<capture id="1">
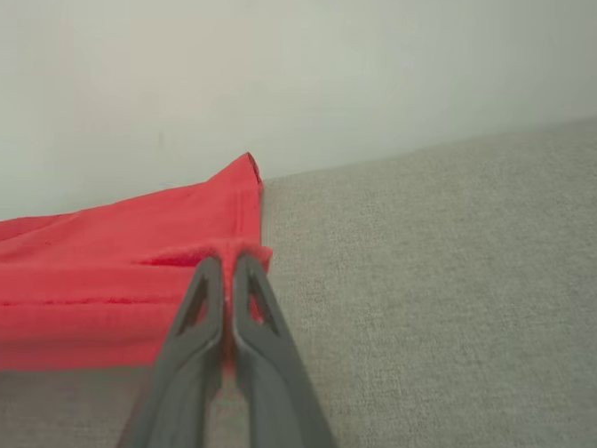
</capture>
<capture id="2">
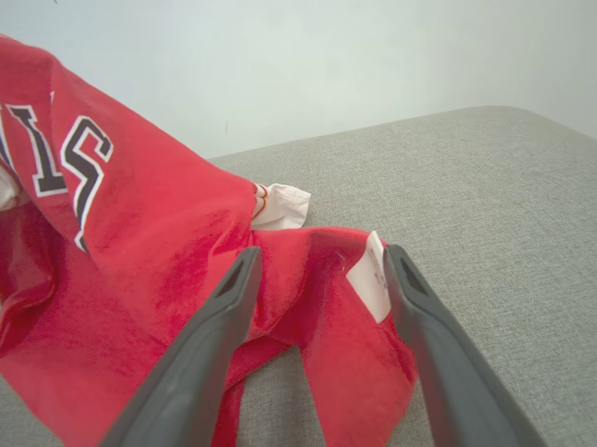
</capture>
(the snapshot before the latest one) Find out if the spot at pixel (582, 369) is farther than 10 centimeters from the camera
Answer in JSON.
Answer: {"estimate": true}
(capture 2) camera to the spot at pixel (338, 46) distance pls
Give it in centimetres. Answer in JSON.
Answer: {"estimate_cm": 53.8}
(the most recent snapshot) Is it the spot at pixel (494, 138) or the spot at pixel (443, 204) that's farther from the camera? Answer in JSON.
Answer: {"estimate": "spot at pixel (494, 138)"}
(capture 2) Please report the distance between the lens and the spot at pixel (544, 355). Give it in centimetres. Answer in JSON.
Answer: {"estimate_cm": 13.3}
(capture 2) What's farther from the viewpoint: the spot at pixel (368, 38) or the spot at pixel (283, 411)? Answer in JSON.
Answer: {"estimate": "spot at pixel (368, 38)"}
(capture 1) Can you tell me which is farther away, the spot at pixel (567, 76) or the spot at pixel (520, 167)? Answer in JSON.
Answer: {"estimate": "spot at pixel (567, 76)"}
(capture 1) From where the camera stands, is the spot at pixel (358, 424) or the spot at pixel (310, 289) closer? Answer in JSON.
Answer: {"estimate": "spot at pixel (358, 424)"}
